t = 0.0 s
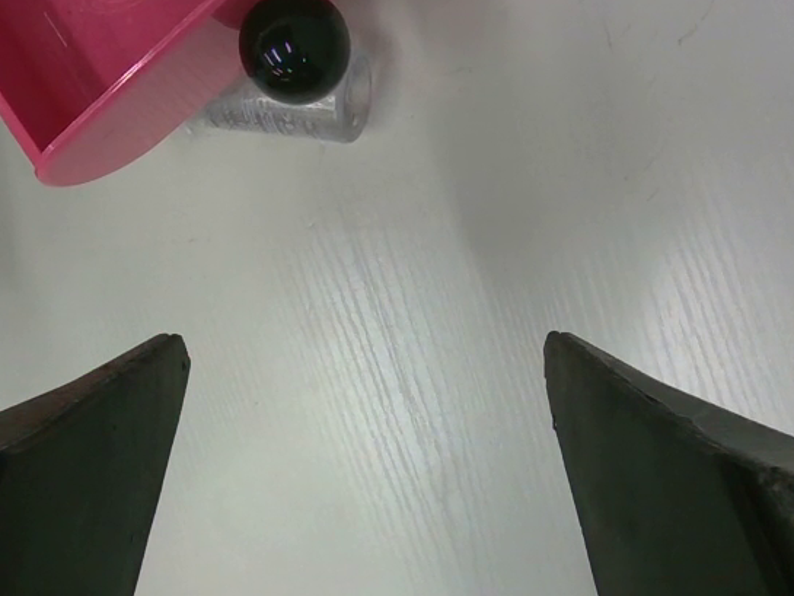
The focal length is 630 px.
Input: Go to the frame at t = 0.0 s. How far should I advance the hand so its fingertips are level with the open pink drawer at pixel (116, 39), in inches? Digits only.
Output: 4.2
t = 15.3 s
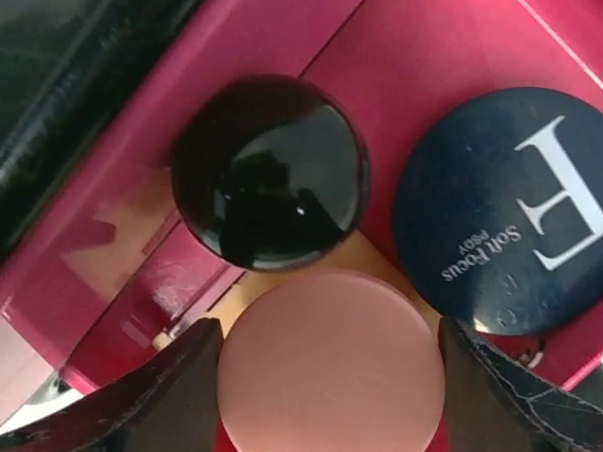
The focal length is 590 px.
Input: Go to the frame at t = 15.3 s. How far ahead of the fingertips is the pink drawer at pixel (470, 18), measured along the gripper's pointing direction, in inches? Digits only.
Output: 2.7
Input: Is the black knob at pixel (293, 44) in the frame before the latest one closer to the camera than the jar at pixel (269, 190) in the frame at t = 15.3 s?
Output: No
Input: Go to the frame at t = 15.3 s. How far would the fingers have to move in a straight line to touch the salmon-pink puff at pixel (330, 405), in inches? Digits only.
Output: 0.9
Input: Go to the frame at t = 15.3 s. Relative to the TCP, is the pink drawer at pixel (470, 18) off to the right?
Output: Yes
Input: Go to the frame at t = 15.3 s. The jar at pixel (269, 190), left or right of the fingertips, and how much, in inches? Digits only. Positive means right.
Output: -0.3
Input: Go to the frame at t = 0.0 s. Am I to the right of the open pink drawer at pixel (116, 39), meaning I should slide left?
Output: Yes
